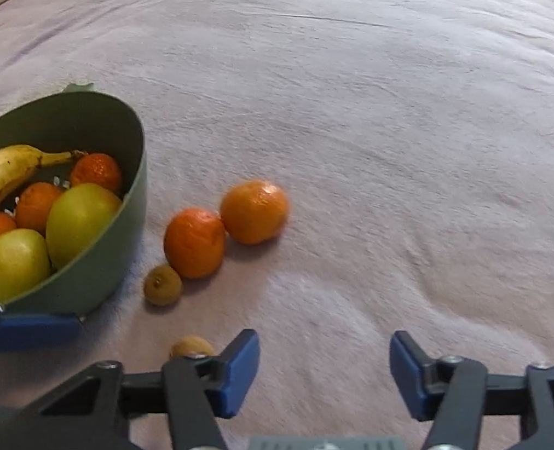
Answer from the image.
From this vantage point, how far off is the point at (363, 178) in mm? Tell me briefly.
Looking through the camera, the point at (363, 178) is about 325 millimeters away.

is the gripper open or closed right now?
it's open, with a wide gap between its fingers.

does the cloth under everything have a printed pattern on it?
no, it looks plain, with just some wrinkles and creases.

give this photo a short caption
robot gripper reaching near some fruit

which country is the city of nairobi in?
kenya

